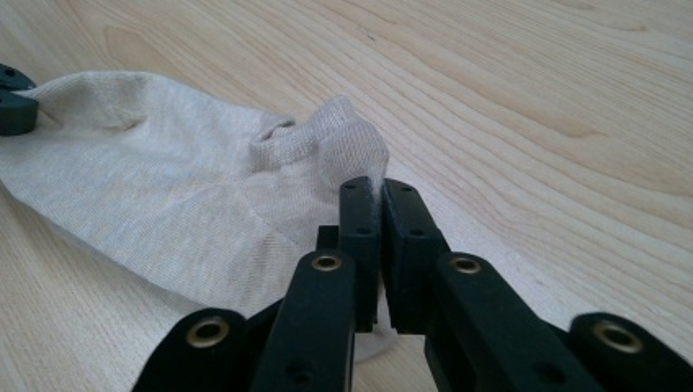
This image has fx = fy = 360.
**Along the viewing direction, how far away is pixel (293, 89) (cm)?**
about 20 cm

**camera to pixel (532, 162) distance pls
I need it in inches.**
about 7 in

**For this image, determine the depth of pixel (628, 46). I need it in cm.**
about 21 cm

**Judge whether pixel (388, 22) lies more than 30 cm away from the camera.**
no

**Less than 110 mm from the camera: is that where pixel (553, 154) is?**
no

